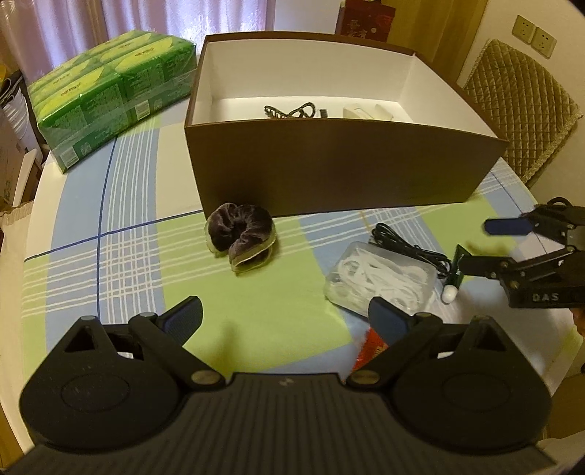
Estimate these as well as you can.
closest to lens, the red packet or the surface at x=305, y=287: The red packet
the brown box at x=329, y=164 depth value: 0.213 m
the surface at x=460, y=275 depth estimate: 0.243 m
